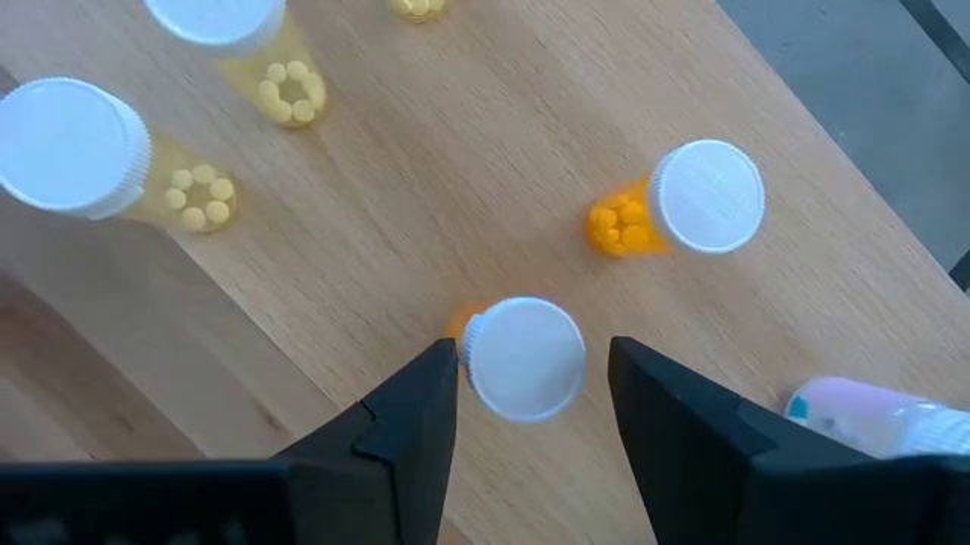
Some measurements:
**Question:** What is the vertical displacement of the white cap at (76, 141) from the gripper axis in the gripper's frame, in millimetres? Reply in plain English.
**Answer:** Shift 46 mm up to line up.

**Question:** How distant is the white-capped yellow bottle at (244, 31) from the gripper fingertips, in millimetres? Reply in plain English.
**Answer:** 92 mm away.

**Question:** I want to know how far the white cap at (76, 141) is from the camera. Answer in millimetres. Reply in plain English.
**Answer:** It's 95 mm away.

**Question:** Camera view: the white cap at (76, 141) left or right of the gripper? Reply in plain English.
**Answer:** left

